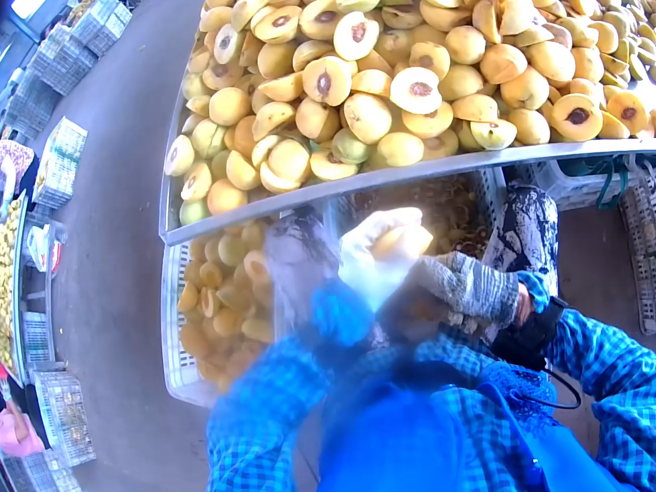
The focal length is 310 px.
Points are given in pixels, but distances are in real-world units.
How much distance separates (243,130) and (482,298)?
1.464ft

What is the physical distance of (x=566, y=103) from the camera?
0.322 metres

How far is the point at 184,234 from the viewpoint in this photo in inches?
19.62

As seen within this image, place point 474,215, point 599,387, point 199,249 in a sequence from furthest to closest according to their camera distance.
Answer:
1. point 199,249
2. point 474,215
3. point 599,387

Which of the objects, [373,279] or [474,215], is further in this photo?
[474,215]

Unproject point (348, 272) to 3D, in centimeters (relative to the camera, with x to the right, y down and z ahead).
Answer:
(2.1, 2.7, 32.0)

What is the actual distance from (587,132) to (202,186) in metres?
0.622

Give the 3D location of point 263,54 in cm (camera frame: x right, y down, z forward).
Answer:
(-12.8, -31.2, 43.9)

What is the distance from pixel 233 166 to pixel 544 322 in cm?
48.2

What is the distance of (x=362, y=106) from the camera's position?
0.379 metres

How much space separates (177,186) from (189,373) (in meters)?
0.553

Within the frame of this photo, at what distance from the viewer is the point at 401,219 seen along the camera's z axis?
0.313 meters

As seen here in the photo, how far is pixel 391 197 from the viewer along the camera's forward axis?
83.8cm

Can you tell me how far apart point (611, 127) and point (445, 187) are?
1.508ft

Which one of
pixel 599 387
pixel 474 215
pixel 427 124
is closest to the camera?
pixel 599 387

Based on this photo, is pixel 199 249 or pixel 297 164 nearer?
pixel 297 164

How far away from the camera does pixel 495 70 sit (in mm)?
333

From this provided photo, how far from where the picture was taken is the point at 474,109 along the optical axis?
1.184ft

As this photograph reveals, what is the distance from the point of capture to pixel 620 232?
2.111ft

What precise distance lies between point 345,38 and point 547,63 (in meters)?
0.291

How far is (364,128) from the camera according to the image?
1.278ft

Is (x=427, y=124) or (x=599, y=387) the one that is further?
(x=427, y=124)

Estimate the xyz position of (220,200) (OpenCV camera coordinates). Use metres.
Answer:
(-0.181, -0.074, 0.487)
